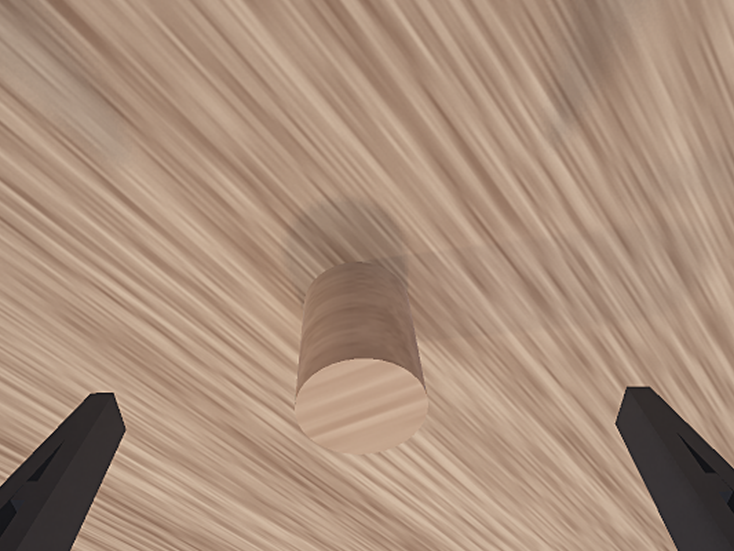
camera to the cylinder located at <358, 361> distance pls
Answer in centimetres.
13.1
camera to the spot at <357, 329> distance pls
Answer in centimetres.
14.0
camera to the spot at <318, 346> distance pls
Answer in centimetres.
14.0
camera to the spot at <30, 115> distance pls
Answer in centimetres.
14.2
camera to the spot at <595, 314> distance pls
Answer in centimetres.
18.4
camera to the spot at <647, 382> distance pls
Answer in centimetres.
20.2
